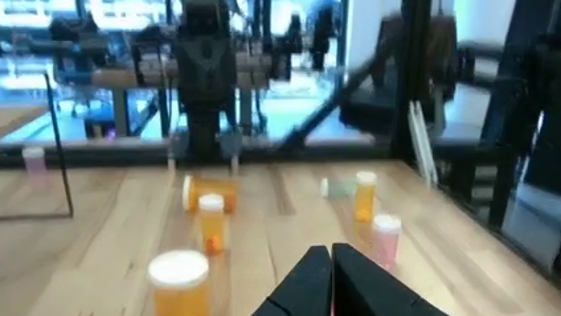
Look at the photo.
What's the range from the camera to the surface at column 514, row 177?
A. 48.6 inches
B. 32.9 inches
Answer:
B
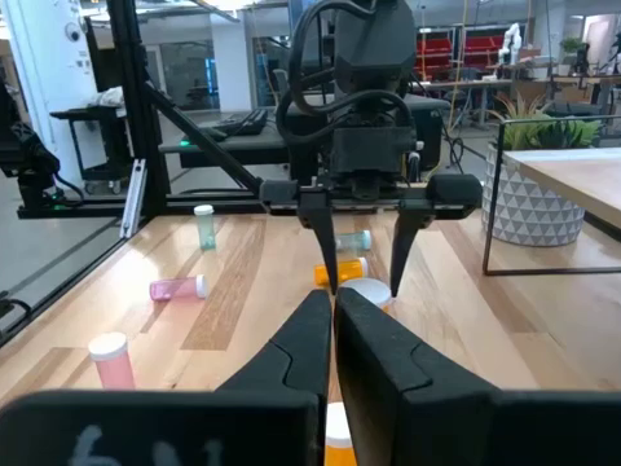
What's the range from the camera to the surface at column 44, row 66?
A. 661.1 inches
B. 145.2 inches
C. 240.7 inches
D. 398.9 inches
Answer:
B
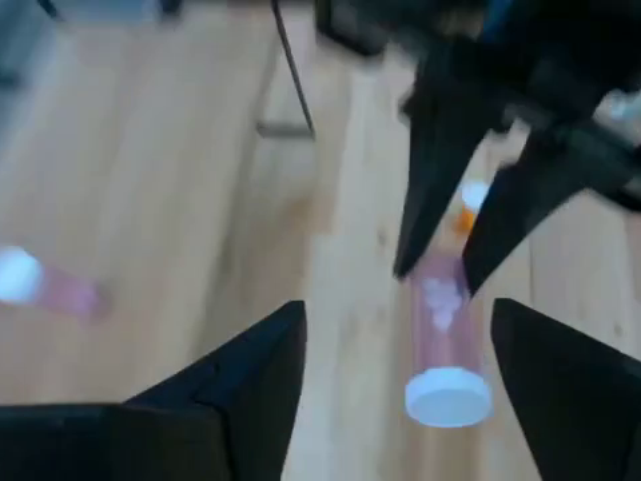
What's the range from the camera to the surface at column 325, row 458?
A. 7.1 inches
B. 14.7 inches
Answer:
B
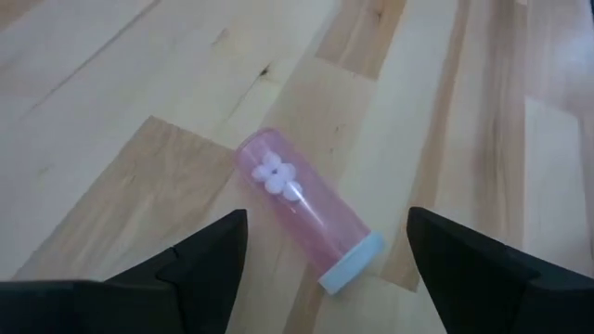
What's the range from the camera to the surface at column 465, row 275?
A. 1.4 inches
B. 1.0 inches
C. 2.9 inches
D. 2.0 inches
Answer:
C
